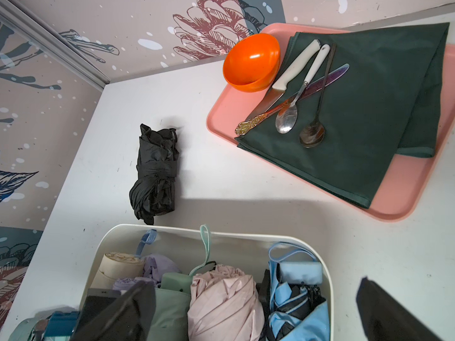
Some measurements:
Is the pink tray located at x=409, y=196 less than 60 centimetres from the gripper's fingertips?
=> yes
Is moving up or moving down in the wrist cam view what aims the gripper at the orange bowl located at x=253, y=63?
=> up
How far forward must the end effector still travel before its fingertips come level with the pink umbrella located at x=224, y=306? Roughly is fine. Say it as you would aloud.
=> seven centimetres
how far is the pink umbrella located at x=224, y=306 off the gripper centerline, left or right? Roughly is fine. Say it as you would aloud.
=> left three centimetres
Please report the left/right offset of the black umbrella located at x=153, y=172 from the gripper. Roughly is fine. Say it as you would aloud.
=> left nineteen centimetres
